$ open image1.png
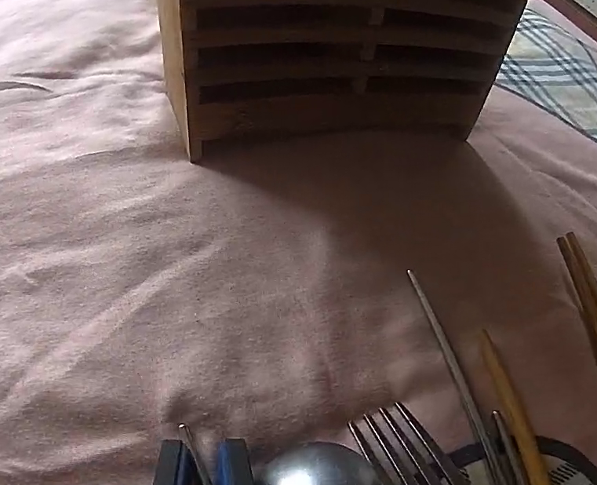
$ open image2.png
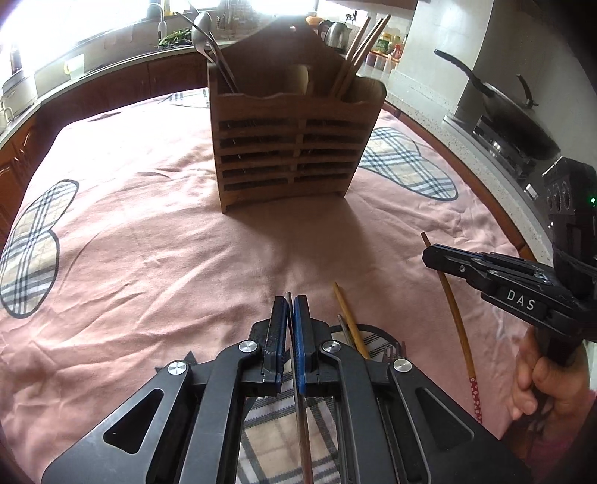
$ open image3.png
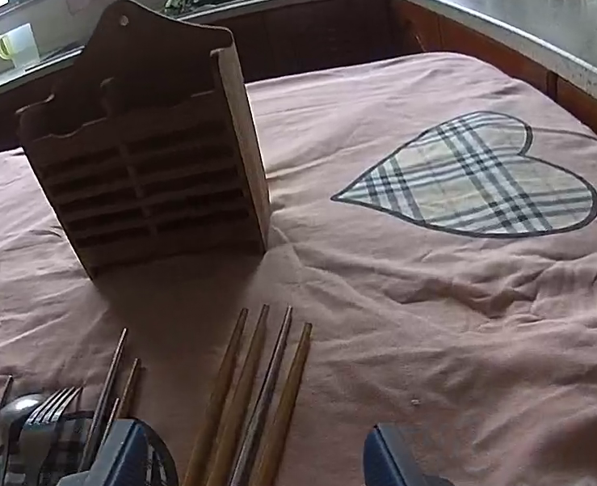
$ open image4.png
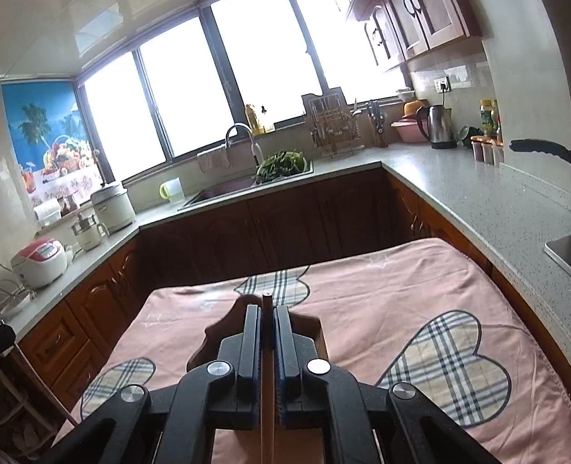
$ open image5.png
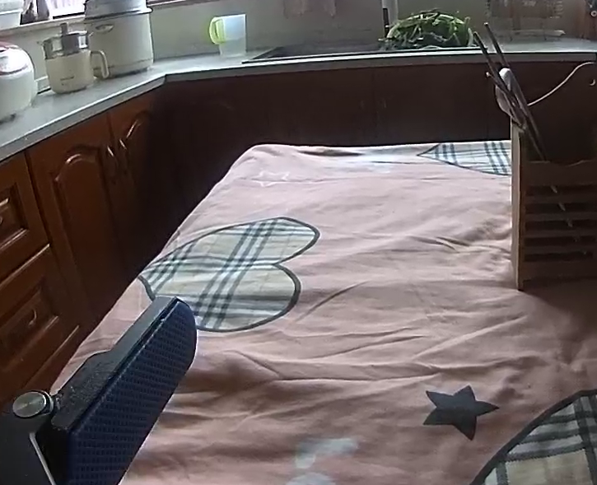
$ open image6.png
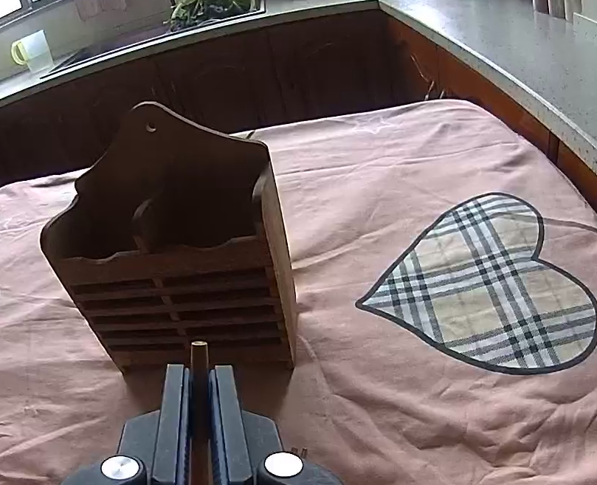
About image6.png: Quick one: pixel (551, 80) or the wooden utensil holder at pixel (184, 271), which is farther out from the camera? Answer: Pixel (551, 80), it's more distant.
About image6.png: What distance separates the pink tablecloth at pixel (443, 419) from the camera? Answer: Estimated at 26.4 cm.
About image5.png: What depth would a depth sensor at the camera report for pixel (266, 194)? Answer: Its depth is about 66.8 cm.
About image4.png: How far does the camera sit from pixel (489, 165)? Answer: Pixel (489, 165) sits about 83.6 cm away.
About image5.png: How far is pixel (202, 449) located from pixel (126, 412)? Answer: approx 24.1 cm
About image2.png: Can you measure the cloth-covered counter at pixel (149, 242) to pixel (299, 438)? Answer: It's about 20.1 cm.
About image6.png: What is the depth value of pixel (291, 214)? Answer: Around 47.4 cm.
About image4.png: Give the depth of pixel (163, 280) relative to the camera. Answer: About 166.9 cm.
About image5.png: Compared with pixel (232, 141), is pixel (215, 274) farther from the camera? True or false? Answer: False
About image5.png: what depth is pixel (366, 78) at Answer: Its depth is about 148.6 cm.
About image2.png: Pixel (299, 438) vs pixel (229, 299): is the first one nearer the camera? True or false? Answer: True
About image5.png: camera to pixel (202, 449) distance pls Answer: Approximately 30.5 cm.
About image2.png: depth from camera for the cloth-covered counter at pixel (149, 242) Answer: About 18.3 cm.
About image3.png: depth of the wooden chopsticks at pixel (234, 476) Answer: 19.5 cm.
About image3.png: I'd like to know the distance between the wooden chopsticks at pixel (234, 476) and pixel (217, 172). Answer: Straight line: 18.7 cm.
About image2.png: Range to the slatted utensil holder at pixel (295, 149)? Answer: 18.6 cm.
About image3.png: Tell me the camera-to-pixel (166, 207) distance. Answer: I'd say 32.6 cm.
